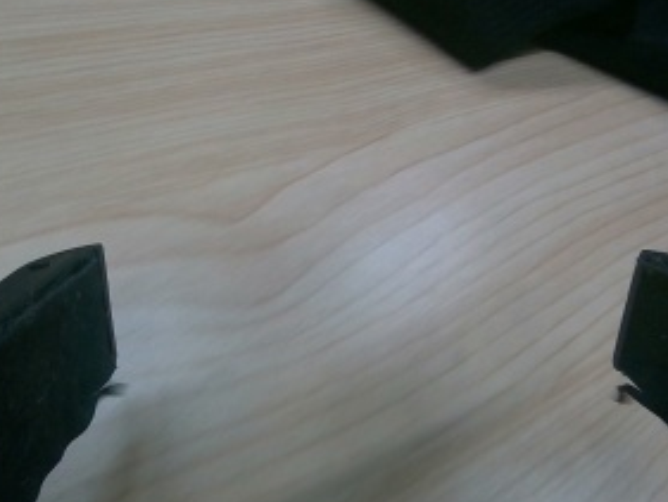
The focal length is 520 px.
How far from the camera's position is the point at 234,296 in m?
0.127

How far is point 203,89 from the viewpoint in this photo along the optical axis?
16.2 cm

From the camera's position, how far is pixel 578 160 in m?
0.177

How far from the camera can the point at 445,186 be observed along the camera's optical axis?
0.159 metres

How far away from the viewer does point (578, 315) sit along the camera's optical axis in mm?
143

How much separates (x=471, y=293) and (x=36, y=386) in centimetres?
10.6

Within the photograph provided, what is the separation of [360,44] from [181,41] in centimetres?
6.4

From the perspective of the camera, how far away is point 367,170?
0.514 feet

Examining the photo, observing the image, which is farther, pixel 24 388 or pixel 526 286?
pixel 526 286

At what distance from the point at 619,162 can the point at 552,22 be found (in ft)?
0.184

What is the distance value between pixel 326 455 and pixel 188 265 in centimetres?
5.6

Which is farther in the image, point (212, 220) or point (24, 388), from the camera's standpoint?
point (212, 220)

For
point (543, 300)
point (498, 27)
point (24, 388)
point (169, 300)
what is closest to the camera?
point (24, 388)

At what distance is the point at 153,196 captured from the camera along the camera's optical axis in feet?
0.452

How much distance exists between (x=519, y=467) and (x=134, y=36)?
17.1 cm

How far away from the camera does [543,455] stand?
120 millimetres

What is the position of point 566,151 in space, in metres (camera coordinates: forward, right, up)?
(0.179, 0.079, 0.034)

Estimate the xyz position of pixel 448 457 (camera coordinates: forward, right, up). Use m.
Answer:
(0.116, 0.025, -0.046)

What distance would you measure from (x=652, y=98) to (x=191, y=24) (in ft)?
0.584

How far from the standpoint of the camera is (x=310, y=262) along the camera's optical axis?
13.6 centimetres

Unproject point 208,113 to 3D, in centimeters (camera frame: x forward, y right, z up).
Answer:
(15.7, -3.9, 4.2)

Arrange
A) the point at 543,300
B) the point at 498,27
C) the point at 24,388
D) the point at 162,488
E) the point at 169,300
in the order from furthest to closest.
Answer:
1. the point at 498,27
2. the point at 543,300
3. the point at 169,300
4. the point at 162,488
5. the point at 24,388

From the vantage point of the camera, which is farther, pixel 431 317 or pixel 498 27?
pixel 498 27
